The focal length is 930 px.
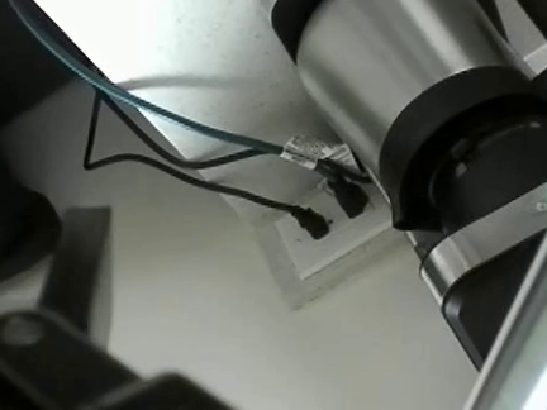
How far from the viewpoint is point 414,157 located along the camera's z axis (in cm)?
64.0

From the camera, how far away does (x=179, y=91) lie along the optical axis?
805mm

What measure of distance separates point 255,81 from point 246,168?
94 mm

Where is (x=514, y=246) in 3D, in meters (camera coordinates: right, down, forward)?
(0.132, 0.022, 0.533)

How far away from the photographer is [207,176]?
35.08 inches

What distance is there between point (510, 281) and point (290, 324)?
39.9 centimetres

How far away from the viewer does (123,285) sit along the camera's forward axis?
1.027 meters

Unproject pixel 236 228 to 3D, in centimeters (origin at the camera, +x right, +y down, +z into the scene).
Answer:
(-4.2, 2.5, 99.9)

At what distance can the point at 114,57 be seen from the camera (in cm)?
75.3

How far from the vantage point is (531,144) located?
60.6cm

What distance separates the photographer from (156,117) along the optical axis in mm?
808

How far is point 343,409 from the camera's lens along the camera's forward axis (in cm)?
85.0

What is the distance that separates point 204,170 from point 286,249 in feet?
0.388

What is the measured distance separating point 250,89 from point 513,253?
1.180ft

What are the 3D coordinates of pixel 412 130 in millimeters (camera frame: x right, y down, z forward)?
(93, -51, 643)

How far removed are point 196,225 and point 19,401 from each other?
923mm

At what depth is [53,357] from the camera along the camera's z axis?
11.0 centimetres
